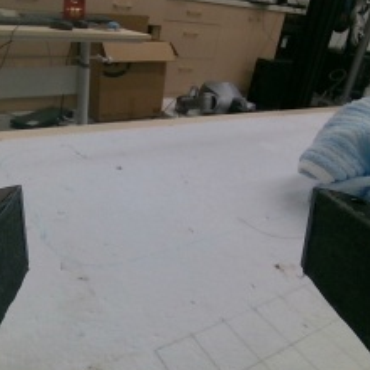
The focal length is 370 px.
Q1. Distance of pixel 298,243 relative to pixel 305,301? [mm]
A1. 58 mm or so.

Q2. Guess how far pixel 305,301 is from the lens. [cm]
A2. It's roughly 20.2 cm from the lens.

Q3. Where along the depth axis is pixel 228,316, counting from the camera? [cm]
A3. Estimated at 18.2 cm.

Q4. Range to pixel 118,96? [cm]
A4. I'd estimate 245.5 cm.

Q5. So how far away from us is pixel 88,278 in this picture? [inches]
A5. Roughly 7.4 in from the viewpoint.

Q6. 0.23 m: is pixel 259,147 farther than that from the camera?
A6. yes

